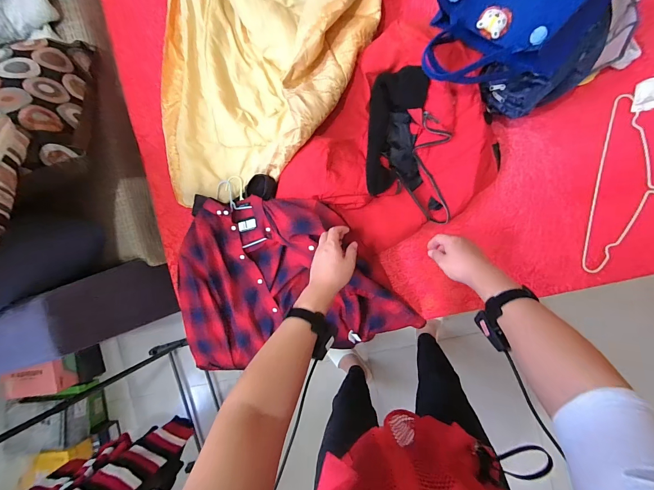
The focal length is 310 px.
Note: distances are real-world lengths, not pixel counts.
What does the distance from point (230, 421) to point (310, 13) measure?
935 millimetres

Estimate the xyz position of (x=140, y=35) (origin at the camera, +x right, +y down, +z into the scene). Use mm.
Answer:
(-593, -670, 1002)

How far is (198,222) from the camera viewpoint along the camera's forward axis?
2.925ft

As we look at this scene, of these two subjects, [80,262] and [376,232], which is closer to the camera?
[376,232]

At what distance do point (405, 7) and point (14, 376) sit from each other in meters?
2.119

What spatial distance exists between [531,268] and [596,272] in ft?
0.492

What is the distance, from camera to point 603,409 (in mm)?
310

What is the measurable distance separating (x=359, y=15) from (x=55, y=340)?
114.3cm

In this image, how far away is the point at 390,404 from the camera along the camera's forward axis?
4.258ft

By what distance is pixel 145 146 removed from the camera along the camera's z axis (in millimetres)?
984

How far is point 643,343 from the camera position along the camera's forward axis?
1.625 m

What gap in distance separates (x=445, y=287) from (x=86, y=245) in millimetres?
1186

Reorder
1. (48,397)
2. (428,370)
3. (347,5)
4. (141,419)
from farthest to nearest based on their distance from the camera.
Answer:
(141,419)
(48,397)
(428,370)
(347,5)

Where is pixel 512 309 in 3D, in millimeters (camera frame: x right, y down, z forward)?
(269, 94, 454)

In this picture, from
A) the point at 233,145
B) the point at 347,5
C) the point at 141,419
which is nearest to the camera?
the point at 347,5

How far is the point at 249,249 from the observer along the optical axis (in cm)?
89.1

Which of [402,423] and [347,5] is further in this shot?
[347,5]

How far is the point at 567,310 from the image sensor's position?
76.57 inches

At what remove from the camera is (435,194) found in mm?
821

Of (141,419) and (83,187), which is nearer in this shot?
(83,187)

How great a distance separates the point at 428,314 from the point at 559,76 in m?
0.627

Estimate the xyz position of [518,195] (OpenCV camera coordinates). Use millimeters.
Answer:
(511, -133, 835)

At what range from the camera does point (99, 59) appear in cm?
114.6
